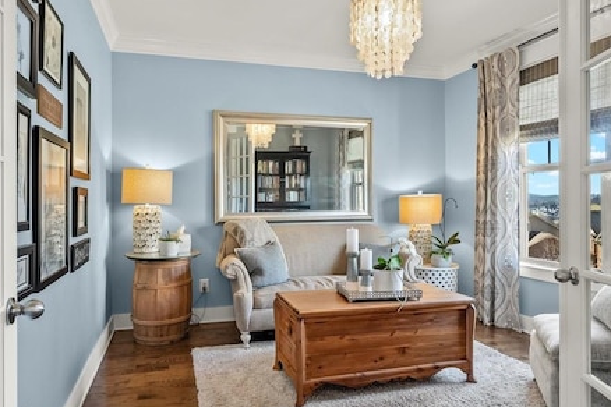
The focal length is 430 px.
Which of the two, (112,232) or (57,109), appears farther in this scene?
(112,232)

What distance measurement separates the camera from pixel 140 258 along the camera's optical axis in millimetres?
3280

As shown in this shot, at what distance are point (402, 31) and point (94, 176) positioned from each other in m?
2.24

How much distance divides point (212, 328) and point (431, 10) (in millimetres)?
3205

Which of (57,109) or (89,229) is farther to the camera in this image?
(89,229)

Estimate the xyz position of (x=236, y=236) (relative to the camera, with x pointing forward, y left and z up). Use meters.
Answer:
(3.76, 0.61, -0.29)

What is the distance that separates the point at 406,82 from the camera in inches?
187

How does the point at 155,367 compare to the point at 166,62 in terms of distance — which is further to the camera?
the point at 166,62

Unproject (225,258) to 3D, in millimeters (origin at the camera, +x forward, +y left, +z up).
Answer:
(3620, 679, -463)

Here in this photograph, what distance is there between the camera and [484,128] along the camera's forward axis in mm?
4104

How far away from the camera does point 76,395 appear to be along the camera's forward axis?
88.2 inches

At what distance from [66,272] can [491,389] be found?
7.92ft

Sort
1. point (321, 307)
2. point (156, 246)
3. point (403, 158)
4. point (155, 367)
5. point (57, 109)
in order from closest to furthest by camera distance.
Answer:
point (57, 109) → point (321, 307) → point (155, 367) → point (156, 246) → point (403, 158)

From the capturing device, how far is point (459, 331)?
2.62m

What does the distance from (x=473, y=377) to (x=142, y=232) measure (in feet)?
8.67

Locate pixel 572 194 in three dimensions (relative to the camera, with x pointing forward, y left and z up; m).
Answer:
(1.42, -0.85, 0.03)

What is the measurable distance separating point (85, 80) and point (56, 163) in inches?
36.0

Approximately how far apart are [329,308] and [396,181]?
260 cm

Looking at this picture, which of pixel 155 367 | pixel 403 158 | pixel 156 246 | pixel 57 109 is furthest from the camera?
pixel 403 158

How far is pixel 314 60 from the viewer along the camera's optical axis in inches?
172

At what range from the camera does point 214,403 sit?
235cm

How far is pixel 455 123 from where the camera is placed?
186 inches

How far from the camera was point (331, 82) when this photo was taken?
4.48 m
